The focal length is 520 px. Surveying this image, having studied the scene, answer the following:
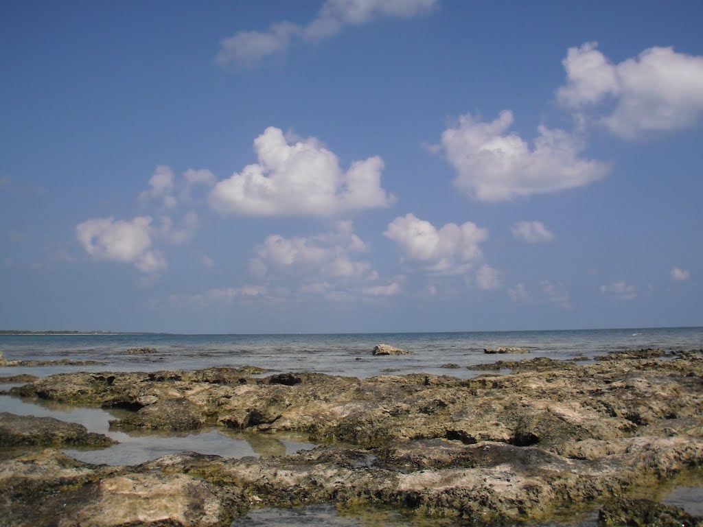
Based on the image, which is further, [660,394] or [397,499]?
[660,394]

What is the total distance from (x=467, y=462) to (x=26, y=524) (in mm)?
6445

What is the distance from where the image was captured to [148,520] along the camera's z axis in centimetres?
653

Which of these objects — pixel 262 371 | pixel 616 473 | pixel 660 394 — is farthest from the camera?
pixel 262 371

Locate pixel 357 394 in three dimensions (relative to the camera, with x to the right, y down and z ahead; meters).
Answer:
(0.17, 3.82, 15.12)

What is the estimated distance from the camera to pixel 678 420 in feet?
36.5

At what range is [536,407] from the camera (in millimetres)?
12312

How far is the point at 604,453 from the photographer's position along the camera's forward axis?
9188 millimetres

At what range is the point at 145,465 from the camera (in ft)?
29.1

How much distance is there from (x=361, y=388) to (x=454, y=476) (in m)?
8.12

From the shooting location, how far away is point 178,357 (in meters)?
52.0

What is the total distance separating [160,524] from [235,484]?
167 cm

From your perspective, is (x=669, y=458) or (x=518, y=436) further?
(x=518, y=436)

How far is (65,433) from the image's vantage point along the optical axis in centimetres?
1181

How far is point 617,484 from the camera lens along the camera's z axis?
26.3ft

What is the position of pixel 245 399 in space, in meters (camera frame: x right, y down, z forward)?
(-3.17, 4.08, 15.55)

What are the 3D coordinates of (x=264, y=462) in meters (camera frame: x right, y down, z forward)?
(-1.47, 3.37, 8.78)

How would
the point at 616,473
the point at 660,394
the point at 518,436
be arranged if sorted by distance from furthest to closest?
1. the point at 660,394
2. the point at 518,436
3. the point at 616,473

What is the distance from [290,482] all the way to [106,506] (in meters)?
2.64

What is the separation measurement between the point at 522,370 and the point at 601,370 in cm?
778

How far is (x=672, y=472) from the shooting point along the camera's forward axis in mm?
8641

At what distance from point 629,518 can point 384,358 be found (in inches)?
1660

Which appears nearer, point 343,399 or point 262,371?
point 343,399
